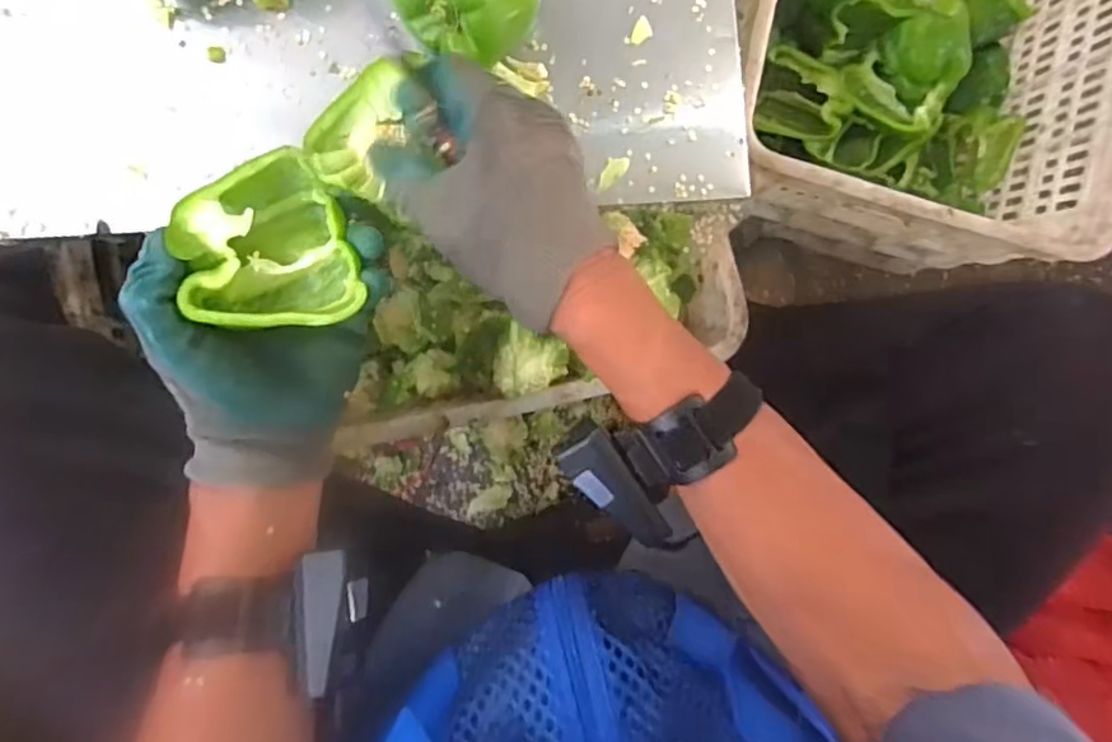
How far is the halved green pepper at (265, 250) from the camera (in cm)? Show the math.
Opposite edges: (162, 238), (353, 240)
Actual size ~ 10.9 cm
Apparent size = sqrt((353 - 162)**2 + (240 - 238)**2) = 191 px
Focal length ~ 720 px
Distance from the camera = focal length * actual size / apparent size = 720 * 10.9 / 191 = 41.1 cm
